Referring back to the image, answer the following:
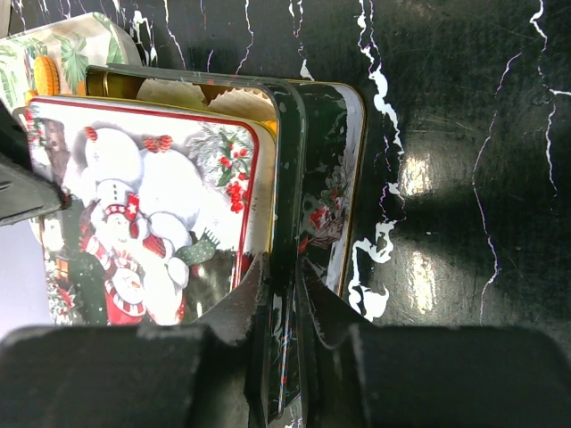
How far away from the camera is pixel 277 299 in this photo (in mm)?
135

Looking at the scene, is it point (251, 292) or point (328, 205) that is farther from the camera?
point (328, 205)

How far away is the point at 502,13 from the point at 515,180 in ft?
0.181

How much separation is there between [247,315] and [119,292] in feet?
0.496

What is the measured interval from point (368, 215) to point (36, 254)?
754 millimetres

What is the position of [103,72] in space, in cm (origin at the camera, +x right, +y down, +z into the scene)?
(-10.9, -8.5, 20.3)

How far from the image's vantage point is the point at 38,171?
0.713ft

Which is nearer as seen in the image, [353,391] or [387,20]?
[353,391]

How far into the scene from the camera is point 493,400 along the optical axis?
1.14 inches

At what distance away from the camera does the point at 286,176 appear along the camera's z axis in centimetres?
12.5

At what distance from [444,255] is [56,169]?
21.7cm

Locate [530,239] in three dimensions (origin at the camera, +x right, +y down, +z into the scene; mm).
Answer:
(85, 8, 122)

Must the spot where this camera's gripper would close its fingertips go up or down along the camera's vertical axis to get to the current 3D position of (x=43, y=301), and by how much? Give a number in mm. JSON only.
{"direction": "down", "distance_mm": 151}

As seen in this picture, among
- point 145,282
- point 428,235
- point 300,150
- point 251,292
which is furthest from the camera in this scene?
point 145,282

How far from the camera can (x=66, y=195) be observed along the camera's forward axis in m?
0.209

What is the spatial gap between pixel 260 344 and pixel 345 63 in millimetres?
127

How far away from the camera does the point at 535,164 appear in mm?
116

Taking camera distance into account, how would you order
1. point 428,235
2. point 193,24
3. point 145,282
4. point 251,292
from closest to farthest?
point 251,292 < point 428,235 < point 145,282 < point 193,24

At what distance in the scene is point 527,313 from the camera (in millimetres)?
128

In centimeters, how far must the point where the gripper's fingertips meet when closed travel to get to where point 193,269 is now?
4.6

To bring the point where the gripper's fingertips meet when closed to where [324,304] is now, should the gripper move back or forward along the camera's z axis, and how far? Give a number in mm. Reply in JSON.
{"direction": "back", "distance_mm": 60}

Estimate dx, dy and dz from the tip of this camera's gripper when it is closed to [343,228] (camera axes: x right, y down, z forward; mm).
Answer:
(28, -14, 16)

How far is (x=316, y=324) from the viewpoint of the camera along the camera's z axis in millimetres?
77

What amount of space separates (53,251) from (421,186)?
0.772 ft

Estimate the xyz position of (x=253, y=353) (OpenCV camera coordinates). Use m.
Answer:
(-0.007, 0.026, 0.066)

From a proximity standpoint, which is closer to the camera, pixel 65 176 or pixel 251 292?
pixel 251 292

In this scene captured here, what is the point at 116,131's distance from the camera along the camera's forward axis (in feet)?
0.539
